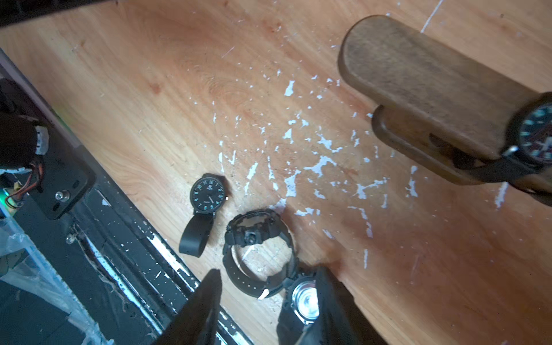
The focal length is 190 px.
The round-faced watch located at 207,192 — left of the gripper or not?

yes

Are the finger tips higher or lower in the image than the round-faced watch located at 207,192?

lower

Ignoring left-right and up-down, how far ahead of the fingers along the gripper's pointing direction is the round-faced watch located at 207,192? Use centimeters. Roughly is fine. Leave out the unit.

10

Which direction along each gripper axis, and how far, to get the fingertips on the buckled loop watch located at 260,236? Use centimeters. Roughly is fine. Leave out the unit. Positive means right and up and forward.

(-1, -4, 6)

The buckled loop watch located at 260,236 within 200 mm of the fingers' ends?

yes

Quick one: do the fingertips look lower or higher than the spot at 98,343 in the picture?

higher

